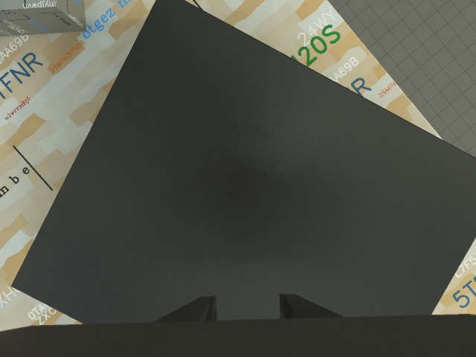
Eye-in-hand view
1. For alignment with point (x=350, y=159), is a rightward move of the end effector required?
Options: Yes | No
Yes
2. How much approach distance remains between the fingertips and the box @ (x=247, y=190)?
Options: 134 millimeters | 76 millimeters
134 millimeters
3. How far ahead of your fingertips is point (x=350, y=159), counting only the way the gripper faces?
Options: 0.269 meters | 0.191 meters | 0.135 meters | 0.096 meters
0.135 meters
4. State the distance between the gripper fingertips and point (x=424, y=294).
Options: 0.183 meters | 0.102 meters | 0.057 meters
0.183 meters
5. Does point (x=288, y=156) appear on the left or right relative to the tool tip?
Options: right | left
right
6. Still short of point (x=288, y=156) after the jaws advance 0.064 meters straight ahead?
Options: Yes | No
Yes
